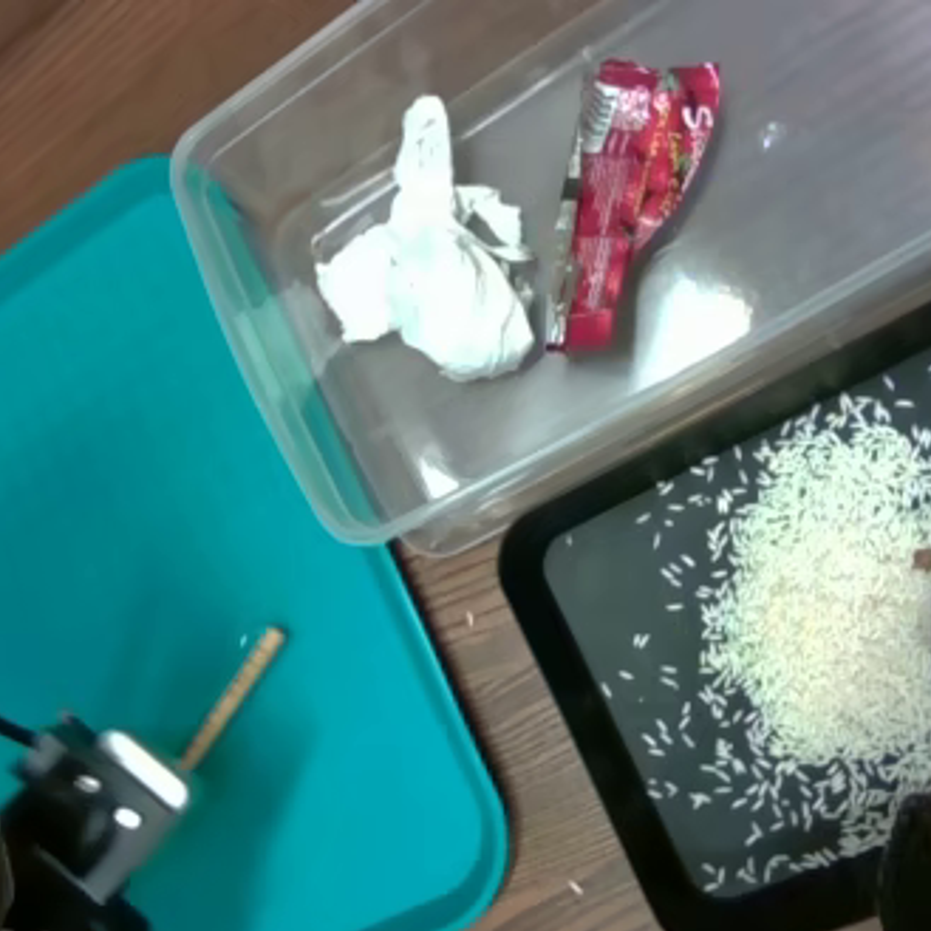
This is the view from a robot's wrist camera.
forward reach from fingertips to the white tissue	13 in
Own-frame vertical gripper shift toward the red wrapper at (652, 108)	up
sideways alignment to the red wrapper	right 3 in
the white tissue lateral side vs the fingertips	left
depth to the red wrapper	15 in
